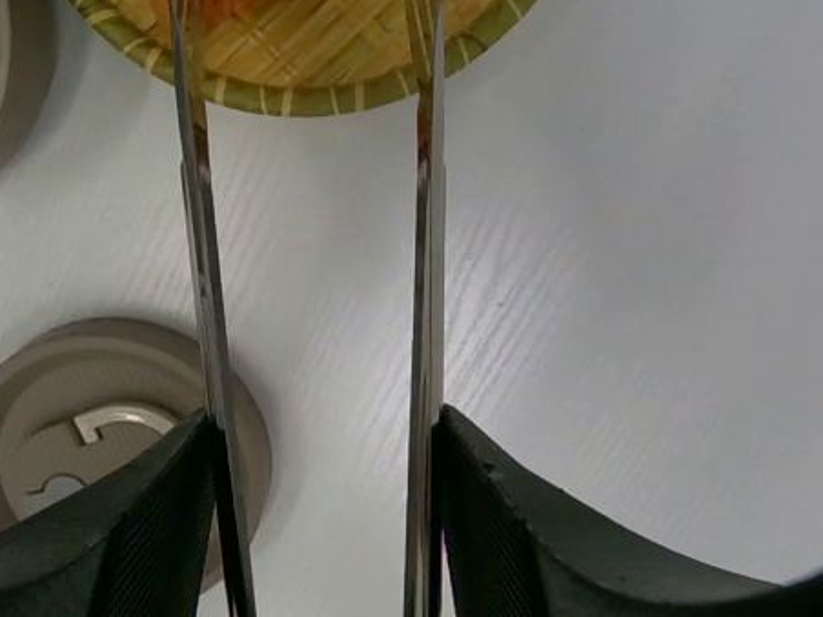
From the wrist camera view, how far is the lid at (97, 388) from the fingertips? 14.0 centimeters
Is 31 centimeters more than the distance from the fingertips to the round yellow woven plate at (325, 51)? yep
